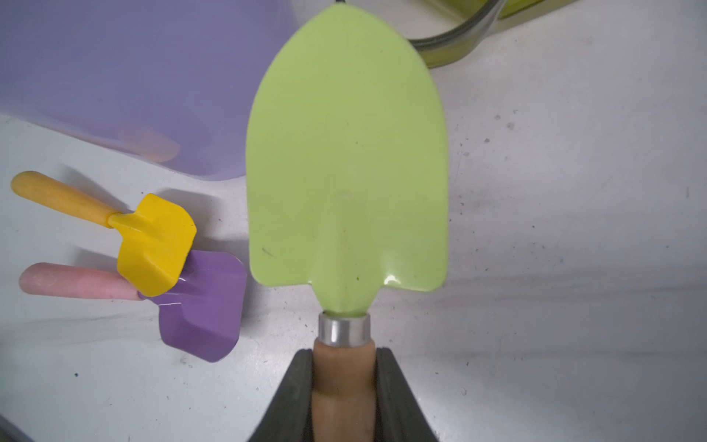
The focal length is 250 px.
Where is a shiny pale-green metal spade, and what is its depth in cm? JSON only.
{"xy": [347, 152], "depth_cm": 8.3}
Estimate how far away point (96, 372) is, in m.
0.211
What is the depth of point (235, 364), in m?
0.188
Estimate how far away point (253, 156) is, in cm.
8.6
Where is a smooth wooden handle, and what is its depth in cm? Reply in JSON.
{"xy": [343, 383], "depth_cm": 7.5}
